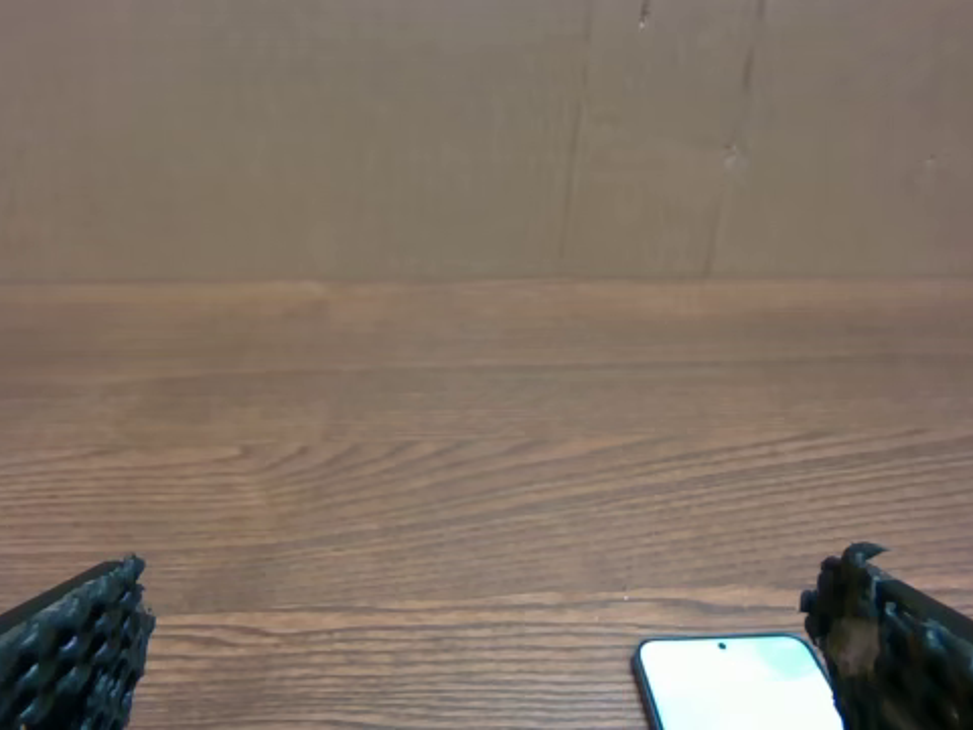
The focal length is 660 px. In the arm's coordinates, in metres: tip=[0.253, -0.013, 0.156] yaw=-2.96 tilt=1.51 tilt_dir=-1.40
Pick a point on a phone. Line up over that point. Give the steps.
Phone: pixel (724, 682)
Spot straight below the gripper: below the image
Gap right in the image: about 0.112 m
Gap up in the image: about 0.097 m
Image right, in the arm's axes = (cos(yaw), sin(yaw)) = (cos(-2.96), sin(-2.96)) = (-0.984, -0.181)
Image up, in the arm's axes = (-sin(yaw), cos(yaw)) = (0.181, -0.984)
Move = gap right * image right + gap up * image up = 0.112 * (-0.984, -0.181) + 0.097 * (0.181, -0.984) = (-0.093, -0.116) m
Goal = tip + move = (0.253, -0.013) + (-0.093, -0.116) = (0.160, -0.129) m
Distance to move = sqrt((-0.093)^2 + (-0.116)^2) = 0.149 m
Lined up already (within 0.02 m)? 0.149 >= 0.02, so no
